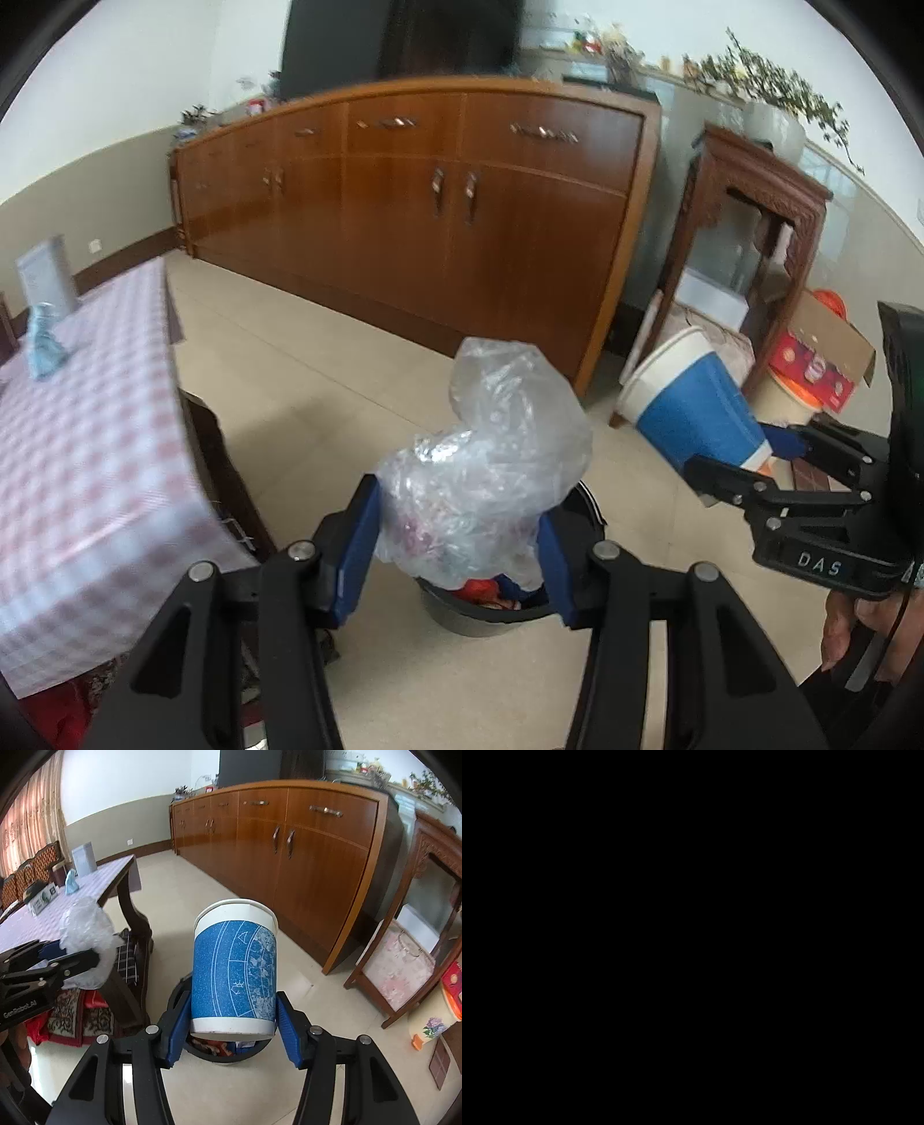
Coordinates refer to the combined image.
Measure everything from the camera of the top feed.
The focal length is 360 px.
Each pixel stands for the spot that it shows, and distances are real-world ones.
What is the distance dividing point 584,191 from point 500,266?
0.267 m

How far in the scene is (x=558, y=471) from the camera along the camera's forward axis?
97 millimetres

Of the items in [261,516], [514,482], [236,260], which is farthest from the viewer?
[236,260]

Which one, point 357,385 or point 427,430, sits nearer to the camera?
point 427,430

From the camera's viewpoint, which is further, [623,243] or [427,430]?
[427,430]

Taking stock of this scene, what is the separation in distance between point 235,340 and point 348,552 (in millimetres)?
1211

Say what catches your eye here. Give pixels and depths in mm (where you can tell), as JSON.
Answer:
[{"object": "crumpled clear plastic bag", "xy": [491, 461]}, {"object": "long wooden sideboard", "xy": [434, 219], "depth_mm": 803}, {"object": "pink checked cloth", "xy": [75, 461]}, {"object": "black trash bin", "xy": [489, 615], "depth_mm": 293}, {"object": "cup", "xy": [688, 404], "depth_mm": 152}]

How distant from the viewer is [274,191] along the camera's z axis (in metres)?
1.031

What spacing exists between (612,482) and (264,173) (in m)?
1.517

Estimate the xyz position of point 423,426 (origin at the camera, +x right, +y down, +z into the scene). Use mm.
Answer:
(-68, 75, 821)

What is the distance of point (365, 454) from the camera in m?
0.740

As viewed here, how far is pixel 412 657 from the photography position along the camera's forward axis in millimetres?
431

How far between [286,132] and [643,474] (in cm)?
149.1

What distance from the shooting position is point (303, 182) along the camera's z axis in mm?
941

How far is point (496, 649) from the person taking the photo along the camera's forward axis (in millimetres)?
448

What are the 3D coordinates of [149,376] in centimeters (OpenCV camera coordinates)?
(-22.3, -1.3, 19.1)

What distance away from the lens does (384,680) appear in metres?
0.394

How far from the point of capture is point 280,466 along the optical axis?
2.250 feet
